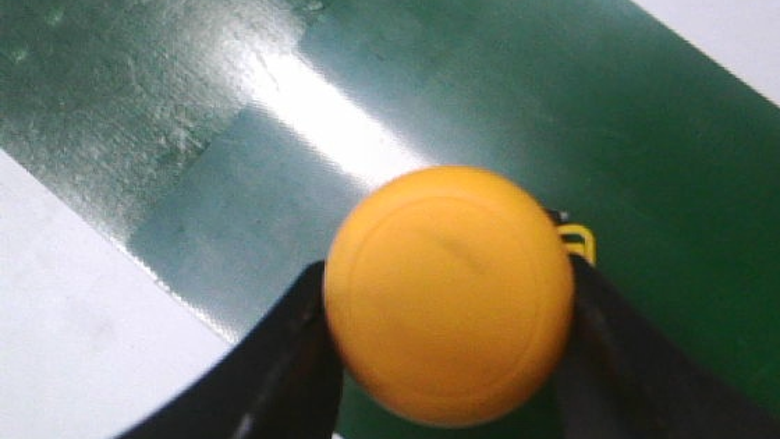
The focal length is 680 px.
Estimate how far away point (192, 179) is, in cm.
19.8
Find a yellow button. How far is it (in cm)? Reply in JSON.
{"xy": [450, 276], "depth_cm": 10.2}
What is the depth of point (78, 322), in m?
0.263
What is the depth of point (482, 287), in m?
0.102
